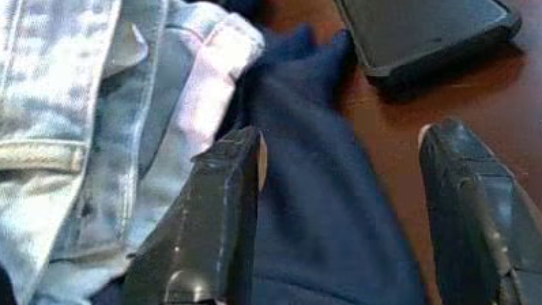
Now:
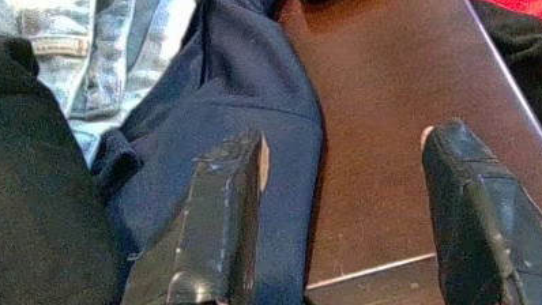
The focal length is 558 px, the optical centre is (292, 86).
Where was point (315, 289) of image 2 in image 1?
out of view
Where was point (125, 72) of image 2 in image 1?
[136, 187]
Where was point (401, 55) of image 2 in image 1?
out of view
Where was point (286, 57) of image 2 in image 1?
[366, 189]
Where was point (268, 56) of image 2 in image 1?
[338, 181]
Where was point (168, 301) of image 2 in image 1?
on the gripper
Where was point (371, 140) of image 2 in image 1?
out of view
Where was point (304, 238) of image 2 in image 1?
out of view
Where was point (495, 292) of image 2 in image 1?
on the gripper
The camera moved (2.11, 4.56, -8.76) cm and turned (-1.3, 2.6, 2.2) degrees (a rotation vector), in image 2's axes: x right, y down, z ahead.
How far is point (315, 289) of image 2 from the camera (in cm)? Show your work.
In image 1: out of view, so can't triangulate
Estimated depth ≈ 18.5 cm
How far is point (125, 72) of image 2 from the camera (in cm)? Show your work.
In image 1: (136, 187)
Lens distortion: small
Corrected for the turn = (136, 187) rotated by (1.3, -2.6, -2.2) degrees = (113, 182)
Disparity in y = 182 - 72 = 110 px
Pixels from centre = 182 - 86 = 96 px
Depth = (focal length · move down - pixels from centre · move ahead) / disparity = (558 · 4.56 - 96 · (-8.76)) / 110 = (2544.48 - (-840.96)) / 110 = 3385.44 / 110 = 30.8 cm
